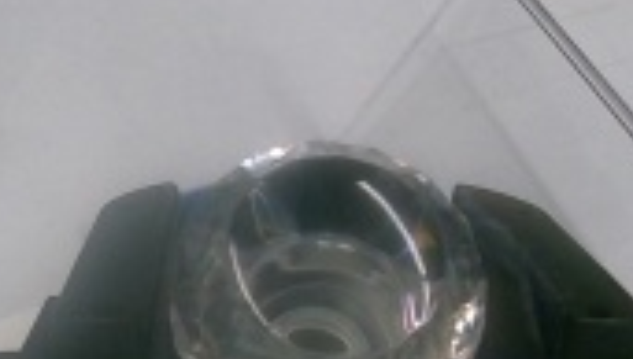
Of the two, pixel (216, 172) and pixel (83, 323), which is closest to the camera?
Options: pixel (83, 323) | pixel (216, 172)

pixel (83, 323)

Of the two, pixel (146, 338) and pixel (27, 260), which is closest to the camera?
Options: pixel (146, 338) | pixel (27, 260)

pixel (146, 338)

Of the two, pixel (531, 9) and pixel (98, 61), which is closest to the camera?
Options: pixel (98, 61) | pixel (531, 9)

pixel (531, 9)

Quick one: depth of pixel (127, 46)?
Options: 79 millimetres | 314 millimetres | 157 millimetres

314 millimetres

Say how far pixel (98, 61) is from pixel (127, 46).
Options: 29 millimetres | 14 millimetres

14 millimetres

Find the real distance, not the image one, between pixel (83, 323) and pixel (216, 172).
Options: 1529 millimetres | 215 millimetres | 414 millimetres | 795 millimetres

215 millimetres

